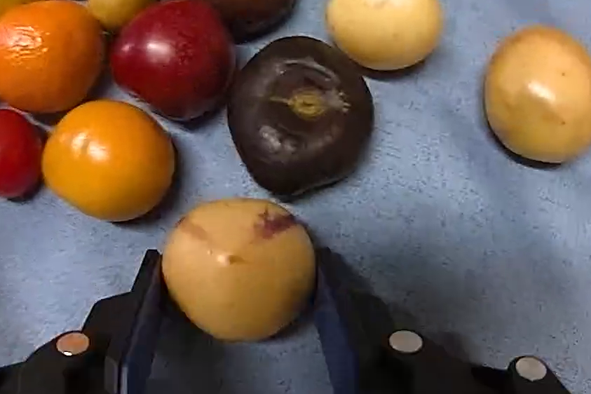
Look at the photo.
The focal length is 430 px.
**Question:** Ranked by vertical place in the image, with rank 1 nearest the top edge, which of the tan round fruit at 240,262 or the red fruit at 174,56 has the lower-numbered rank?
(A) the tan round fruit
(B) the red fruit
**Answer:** B

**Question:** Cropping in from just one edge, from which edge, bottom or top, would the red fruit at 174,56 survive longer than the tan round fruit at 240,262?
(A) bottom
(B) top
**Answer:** A

